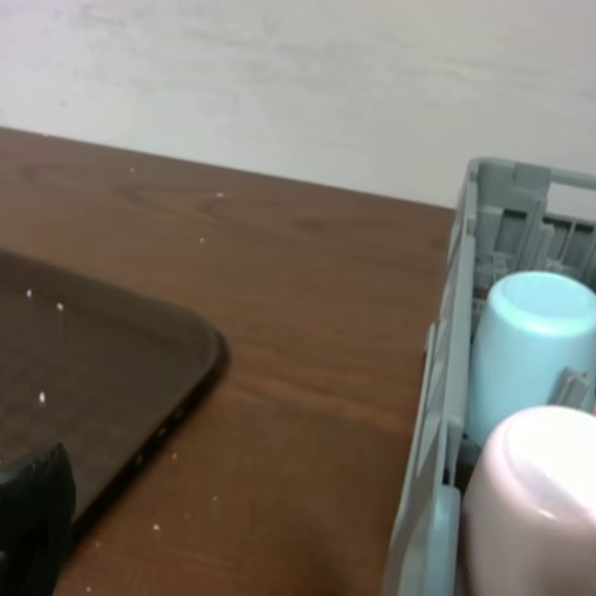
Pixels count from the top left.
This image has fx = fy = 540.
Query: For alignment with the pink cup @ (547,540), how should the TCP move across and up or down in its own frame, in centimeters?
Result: right by 6.0, down by 6.8
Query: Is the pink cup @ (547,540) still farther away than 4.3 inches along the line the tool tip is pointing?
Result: Nope
